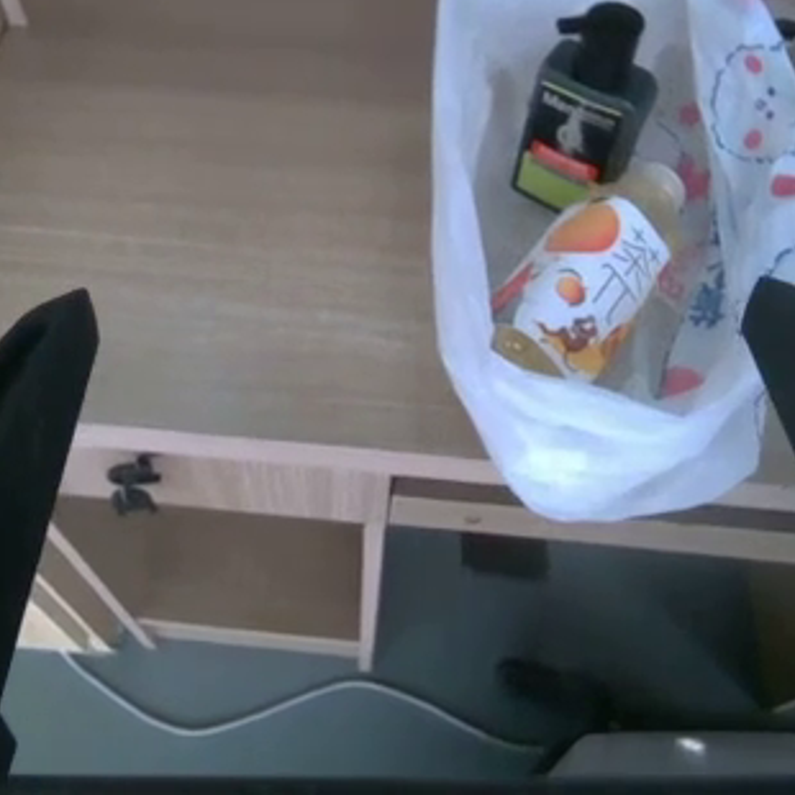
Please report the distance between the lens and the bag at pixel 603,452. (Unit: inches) 14.4 inches, roughly.
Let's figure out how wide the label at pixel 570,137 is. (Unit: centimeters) Roughly 4.6 centimeters.
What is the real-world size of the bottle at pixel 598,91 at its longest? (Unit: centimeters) It's 12.4 centimeters long.
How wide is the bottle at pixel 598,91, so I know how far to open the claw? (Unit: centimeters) 5.8 centimeters or so.
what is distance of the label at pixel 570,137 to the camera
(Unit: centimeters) It's about 47.2 centimeters away.
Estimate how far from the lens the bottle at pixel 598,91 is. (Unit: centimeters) I'd say 44.5 centimeters.
